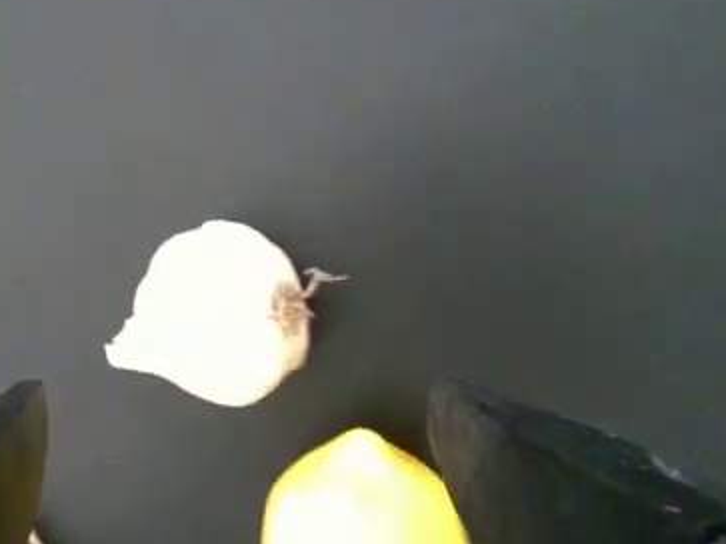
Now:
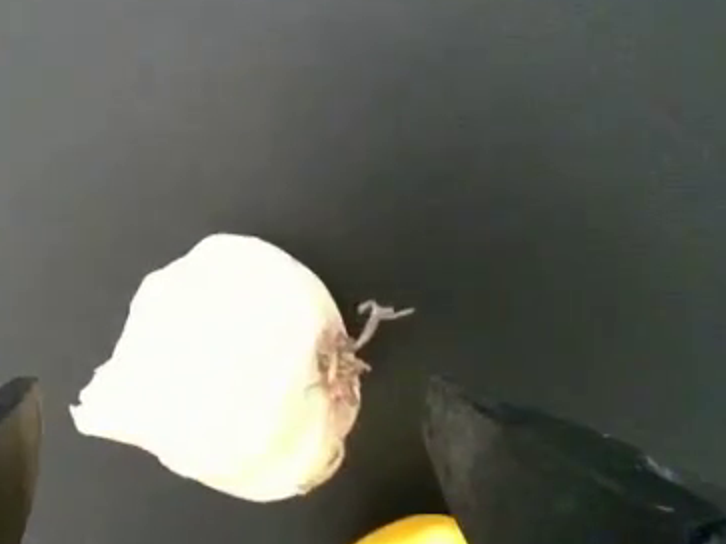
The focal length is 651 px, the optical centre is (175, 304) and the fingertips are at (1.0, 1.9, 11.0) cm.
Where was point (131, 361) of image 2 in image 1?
[150, 315]
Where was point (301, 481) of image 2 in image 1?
[261, 387]
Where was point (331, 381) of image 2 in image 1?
[280, 319]
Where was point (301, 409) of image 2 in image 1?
[263, 340]
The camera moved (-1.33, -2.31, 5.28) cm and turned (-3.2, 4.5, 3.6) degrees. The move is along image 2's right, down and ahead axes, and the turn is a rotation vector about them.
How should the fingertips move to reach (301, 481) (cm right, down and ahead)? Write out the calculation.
Match in image 1: (261, 387)
Lens distortion: small
Corrected for the turn = (261, 387) rotated by (3.2, -4.5, -3.6) degrees = (213, 346)
Disparity in y = 346 − 481 = -135 px
Pixels from centre = 346 − 304 = 42 px
Depth = (focal length × move down − pixels from centre × move ahead) / disparity = (651 × (-2.31) − 42 × 5.28) / (-135) = (-1503.81 − 221.76) / (-135) = -1725.57 / (-135) = 12.8 cm
Right of the camera = (x − centre x) × depth / focal length = (301 − 175) × 12.8 / 651 = 2.5 cm
Down from the camera = (y − centre y) × depth / focal length = (481 − 304) × 12.8 / 651 = 3.5 cm
Offset = (right, down, depth) − fingertips = (2.5, 3.5, 12.8) − (1.0, 1.9, 11.0) = (1.5, 1.6, 1.8) cm
Between the fingers? no
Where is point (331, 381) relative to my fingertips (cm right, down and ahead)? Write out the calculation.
Match in image 1: (280, 319)
Lens distortion: small
Corrected for the turn = (280, 319) rotated by (3.2, -4.5, -3.6) degrees = (228, 278)
Disparity in x = 228 − 331 = -103 px
Pixels from centre = 228 − 175 = 53 px
Depth = (focal length × move right − pixels from centre × move ahead) / disparity = (651 × (-1.33) − 53 × 5.28) / (-103) = (-865.83 − 279.84) / (-103) = -1145.67 / (-103) = 11.1 cm
Right of the camera = (x − centre x) × depth / focal length = (331 − 175) × 11.1 / 651 = 2.7 cm
Down from the camera = (y − centre y) × depth / focal length = (381 − 304) × 11.1 / 651 = 1.3 cm
Offset = (right, down, depth) − fingertips = (2.7, 1.3, 11.1) − (1.0, 1.9, 11.0) = (1.7, -0.6, 0.1) cm
Between the fingers? yes
